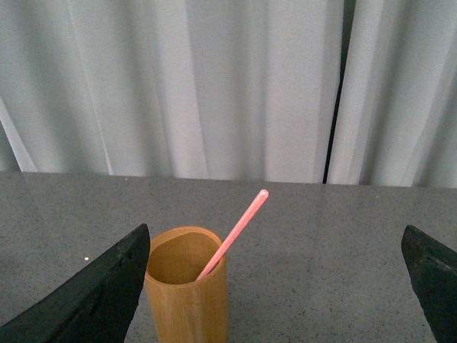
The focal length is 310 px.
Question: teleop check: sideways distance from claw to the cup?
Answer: Left 5.7 cm.

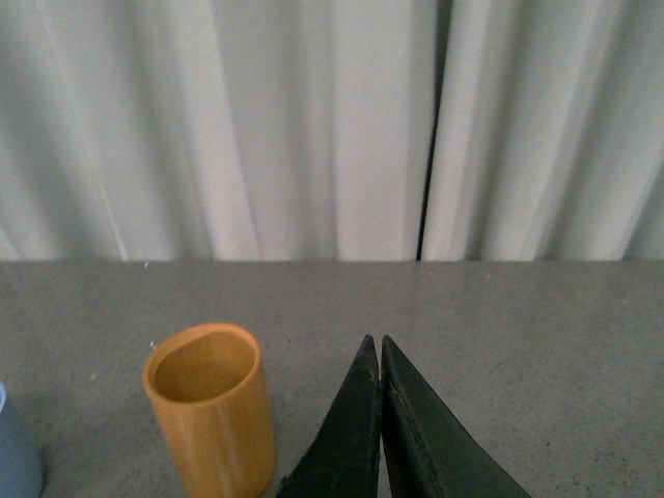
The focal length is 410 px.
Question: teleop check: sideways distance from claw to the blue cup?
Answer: Left 24.8 cm.

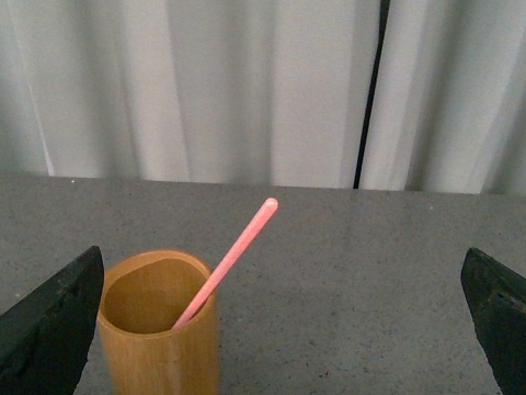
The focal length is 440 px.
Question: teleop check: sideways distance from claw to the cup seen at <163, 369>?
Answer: Left 5.5 cm.

